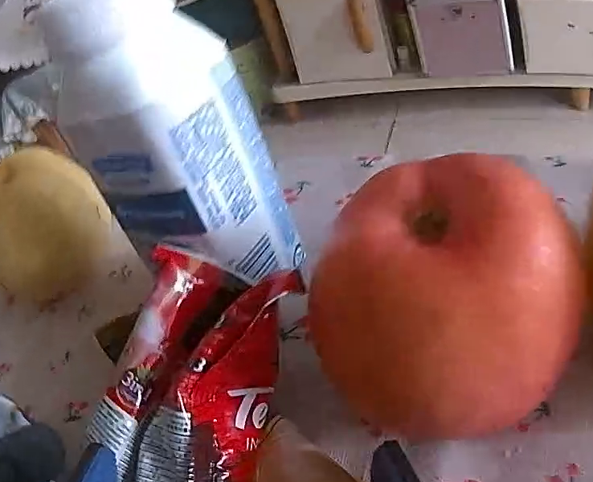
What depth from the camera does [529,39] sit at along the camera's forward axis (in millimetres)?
939

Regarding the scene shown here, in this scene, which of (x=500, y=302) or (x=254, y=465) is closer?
(x=500, y=302)

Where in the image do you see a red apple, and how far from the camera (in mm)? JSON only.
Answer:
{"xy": [446, 292], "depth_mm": 103}

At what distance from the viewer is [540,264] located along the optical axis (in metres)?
0.10

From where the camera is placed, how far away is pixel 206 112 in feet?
0.47

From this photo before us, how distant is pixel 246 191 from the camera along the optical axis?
0.16 meters

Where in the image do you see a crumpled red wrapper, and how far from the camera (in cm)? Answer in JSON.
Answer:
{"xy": [181, 461], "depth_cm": 11.8}

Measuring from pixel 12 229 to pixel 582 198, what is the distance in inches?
10.33

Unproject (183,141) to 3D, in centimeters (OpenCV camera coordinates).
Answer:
(-3.2, -3.0, 14.1)

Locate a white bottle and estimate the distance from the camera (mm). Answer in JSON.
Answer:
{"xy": [155, 139], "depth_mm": 137}

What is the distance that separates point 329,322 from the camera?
0.398ft

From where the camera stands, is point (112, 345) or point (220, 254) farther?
point (112, 345)

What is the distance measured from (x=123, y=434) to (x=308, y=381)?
65 millimetres

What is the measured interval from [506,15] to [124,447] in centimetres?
108.9

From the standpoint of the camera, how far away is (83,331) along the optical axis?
219 mm

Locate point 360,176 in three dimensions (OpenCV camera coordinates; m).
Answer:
(0.032, -0.032, 0.243)

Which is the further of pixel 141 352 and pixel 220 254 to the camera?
pixel 220 254

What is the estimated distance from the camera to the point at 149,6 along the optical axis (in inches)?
5.01

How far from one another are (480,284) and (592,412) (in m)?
0.07

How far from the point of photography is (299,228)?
0.732 ft
